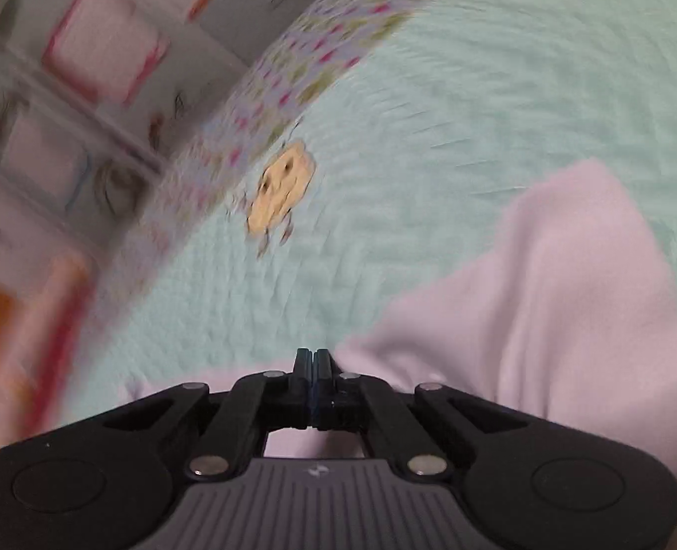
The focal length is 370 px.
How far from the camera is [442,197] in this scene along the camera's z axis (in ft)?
0.58

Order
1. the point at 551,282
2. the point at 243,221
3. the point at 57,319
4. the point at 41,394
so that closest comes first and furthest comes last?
1. the point at 551,282
2. the point at 243,221
3. the point at 41,394
4. the point at 57,319

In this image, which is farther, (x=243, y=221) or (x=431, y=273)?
(x=243, y=221)

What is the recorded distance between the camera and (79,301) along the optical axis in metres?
1.17

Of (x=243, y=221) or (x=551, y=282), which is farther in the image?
(x=243, y=221)

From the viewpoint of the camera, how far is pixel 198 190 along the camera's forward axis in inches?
24.21

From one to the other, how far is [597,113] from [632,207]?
0.06 m

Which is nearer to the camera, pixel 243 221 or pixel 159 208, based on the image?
pixel 243 221

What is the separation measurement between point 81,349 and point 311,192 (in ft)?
2.49

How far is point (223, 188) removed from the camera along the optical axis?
1.627 ft

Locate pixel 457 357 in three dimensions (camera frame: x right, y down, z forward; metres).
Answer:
(0.042, 0.029, 0.125)

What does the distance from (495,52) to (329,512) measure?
11.21 inches

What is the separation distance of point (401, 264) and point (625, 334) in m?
0.10

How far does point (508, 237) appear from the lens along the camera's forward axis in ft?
0.45

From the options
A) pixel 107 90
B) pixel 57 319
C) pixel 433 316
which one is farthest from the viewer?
pixel 107 90

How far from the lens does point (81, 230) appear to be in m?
2.00

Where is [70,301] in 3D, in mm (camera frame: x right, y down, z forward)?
(-999, 104, 1125)

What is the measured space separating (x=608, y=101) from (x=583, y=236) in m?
0.08

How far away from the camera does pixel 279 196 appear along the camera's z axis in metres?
0.32

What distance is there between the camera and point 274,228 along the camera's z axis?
0.29 metres

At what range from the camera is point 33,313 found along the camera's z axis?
0.95 metres

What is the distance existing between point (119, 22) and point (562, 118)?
2089 millimetres

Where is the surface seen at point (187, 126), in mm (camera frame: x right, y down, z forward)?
(-810, -804, 1770)
